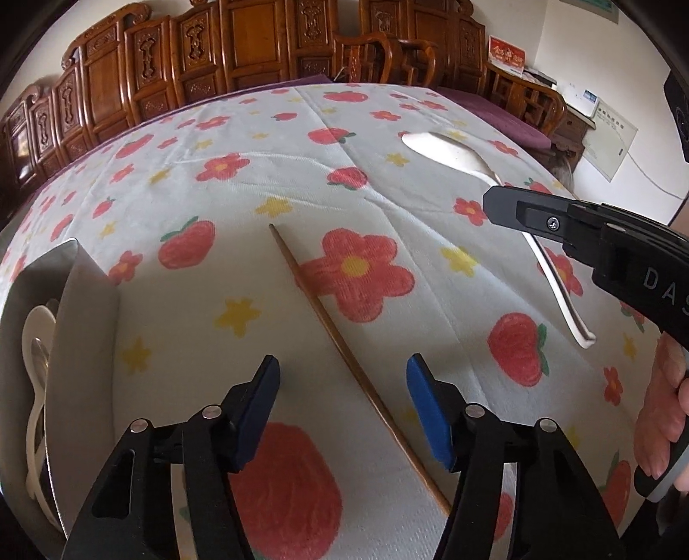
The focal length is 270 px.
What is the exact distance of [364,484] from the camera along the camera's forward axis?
0.097 metres

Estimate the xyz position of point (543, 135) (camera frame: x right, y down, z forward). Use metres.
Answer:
(0.784, -0.620, 0.680)

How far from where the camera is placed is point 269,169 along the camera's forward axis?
0.221 m

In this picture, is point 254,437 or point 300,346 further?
point 300,346

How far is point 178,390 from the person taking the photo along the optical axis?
0.114 metres

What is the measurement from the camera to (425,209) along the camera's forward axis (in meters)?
0.197

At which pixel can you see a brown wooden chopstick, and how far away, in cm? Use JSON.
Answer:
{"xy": [327, 318], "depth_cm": 14.1}

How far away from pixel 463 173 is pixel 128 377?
33.3 cm

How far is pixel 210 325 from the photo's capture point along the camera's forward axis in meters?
0.136

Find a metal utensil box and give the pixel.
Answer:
(86, 327)

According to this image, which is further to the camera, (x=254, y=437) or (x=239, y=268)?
(x=239, y=268)

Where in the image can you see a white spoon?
[36, 327]

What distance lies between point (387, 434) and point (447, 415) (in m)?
0.049

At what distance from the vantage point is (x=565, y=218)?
72 mm

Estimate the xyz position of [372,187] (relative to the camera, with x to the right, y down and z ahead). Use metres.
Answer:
(0.024, -0.088, 0.208)

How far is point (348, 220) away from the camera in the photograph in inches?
7.25

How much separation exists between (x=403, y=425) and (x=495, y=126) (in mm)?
919

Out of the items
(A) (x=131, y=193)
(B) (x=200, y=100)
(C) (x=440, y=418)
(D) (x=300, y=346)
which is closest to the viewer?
(C) (x=440, y=418)

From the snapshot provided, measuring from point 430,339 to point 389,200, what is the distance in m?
0.117

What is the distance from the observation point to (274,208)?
189mm
